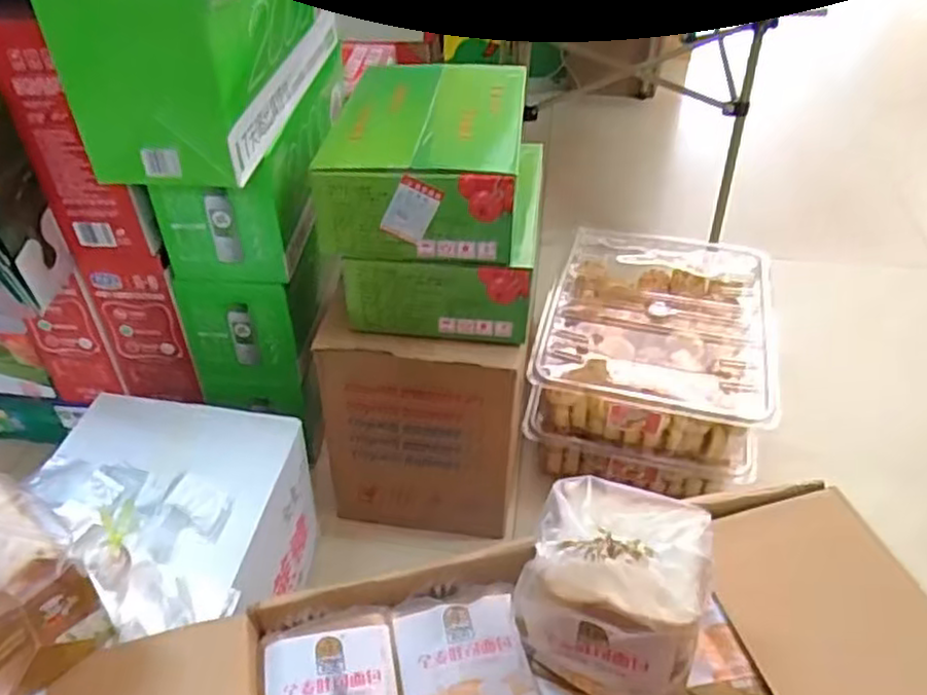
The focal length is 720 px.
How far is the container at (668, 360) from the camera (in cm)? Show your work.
Opposite edges: (529, 364), (779, 366)
Physical span ≈ 37.1 cm
Span in the image = sqrt((779 - 529)^2 + (366 - 364)^2) = 250 px
Distance = focal length * physical span / span in the image = 720 * 37.1 / 250 = 106.8 cm
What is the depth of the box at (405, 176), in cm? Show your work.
Opposite edges: (311, 164), (520, 164)
Physical span ≈ 24.2 cm
Span in the image = 520 - 311 = 209 px
Distance = focal length * physical span / span in the image = 720 * 24.2 / 209 = 83.4 cm
